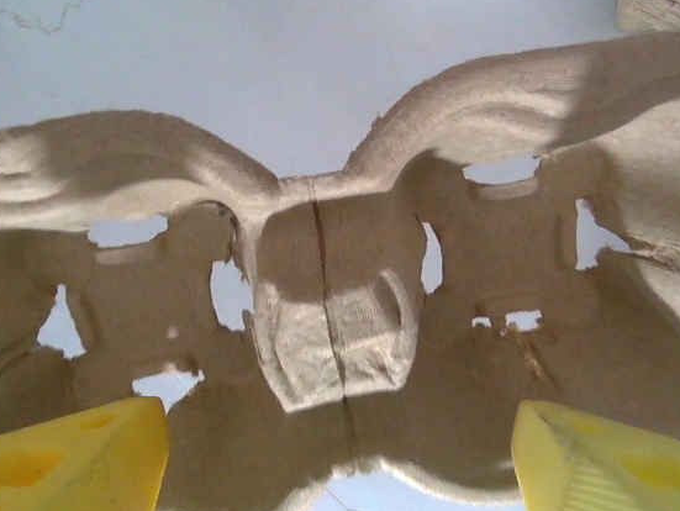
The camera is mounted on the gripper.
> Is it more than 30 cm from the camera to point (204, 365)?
Nope
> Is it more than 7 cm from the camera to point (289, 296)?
Yep
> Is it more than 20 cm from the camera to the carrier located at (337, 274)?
Nope
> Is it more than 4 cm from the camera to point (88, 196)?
Yep
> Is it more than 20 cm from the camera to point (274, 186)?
Nope
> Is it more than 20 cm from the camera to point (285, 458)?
Nope
